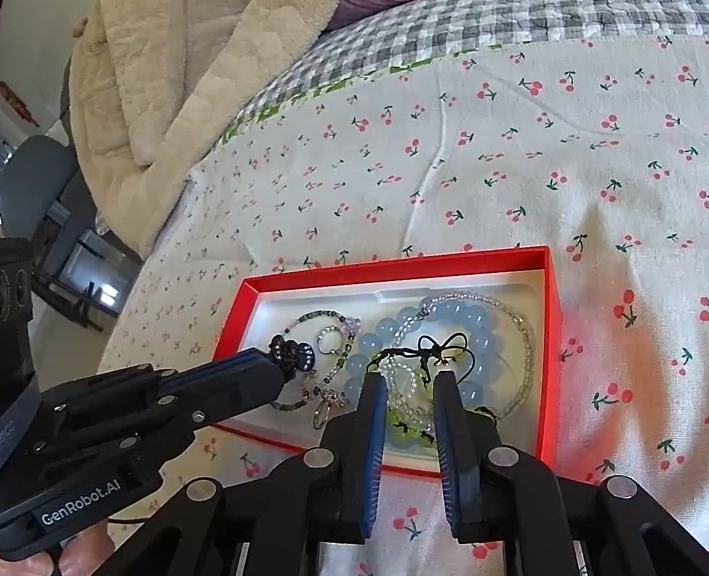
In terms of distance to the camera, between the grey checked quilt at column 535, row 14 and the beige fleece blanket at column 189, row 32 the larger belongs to the beige fleece blanket.
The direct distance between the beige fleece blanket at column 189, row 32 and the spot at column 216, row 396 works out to 77.4 cm.
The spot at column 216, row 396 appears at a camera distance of 14.1 cm.
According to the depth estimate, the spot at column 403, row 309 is 17.7 cm from the camera.
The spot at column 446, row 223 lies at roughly 23.4 cm from the camera.
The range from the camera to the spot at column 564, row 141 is 21.5 cm.
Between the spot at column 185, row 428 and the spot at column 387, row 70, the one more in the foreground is the spot at column 185, row 428.
